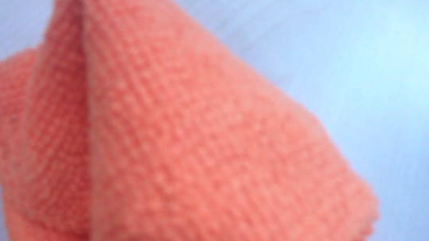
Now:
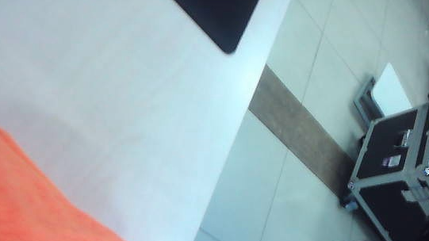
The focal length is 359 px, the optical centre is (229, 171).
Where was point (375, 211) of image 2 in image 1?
out of view
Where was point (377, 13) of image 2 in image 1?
out of view
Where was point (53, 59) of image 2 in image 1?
out of view
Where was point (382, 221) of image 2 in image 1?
out of view
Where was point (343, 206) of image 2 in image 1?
out of view
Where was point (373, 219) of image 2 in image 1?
out of view
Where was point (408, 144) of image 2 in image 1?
out of view
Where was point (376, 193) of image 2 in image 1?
out of view
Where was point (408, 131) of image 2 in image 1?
out of view
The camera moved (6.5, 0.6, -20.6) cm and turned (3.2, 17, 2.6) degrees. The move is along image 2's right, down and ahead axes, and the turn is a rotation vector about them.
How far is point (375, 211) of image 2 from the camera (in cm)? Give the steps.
Same point in image 1: out of view, so can't triangulate
Depth by eye: about 185.6 cm
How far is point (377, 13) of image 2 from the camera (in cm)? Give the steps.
Same point in image 1: out of view, so can't triangulate
Depth by eye: about 282.4 cm
